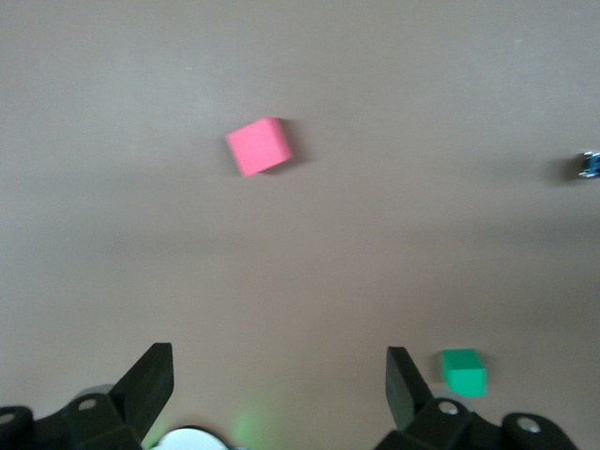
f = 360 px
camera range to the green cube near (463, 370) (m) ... 0.533
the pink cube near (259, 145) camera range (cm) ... 47.0
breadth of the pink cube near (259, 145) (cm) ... 7.1
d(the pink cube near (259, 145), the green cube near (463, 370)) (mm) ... 437
